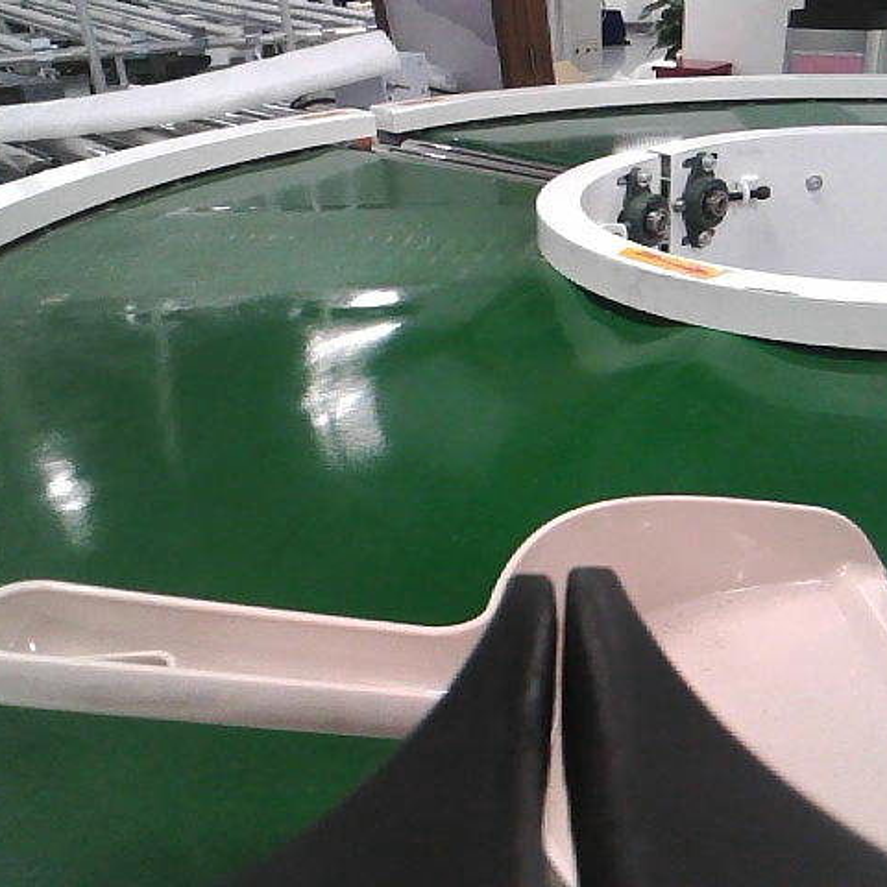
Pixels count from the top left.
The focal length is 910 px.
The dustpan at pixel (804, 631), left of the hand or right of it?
Should be right.
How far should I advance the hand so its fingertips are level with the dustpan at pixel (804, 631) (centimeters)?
That'd be 18.0 centimeters.
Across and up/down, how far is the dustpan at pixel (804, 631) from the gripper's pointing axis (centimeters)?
Move 9.4 centimeters right and 13.0 centimeters down.
